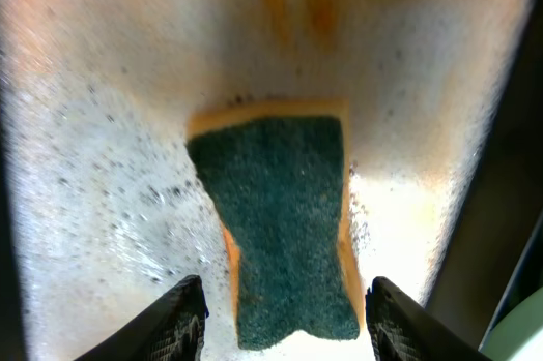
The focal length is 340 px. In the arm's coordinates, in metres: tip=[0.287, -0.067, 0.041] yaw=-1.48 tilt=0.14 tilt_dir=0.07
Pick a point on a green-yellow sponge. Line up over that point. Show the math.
Green-yellow sponge: at (282, 232)
Going straight down, the gripper lands at: (282, 255)
Error right in the image ≈ 0.001 m
Error up in the image ≈ 0.008 m
Image right, in the arm's axes = (cos(yaw), sin(yaw)) = (cos(-1.48), sin(-1.48)) = (0.091, -0.996)
Image up, in the arm's axes = (-sin(yaw), cos(yaw)) = (0.996, 0.091)
Move = error right × image right + error up × image up = 0.001 × (0.091, -0.996) + 0.008 × (0.996, 0.091) = (0.008, 0.000) m
Target = tip + move = (0.287, -0.067) + (0.008, 0.000) = (0.295, -0.067) m
Length of the move = √(0.008² + 0.000²) = 0.008 m
Lined up before the move (within 0.02 m)? 0.008 < 0.02, so yes
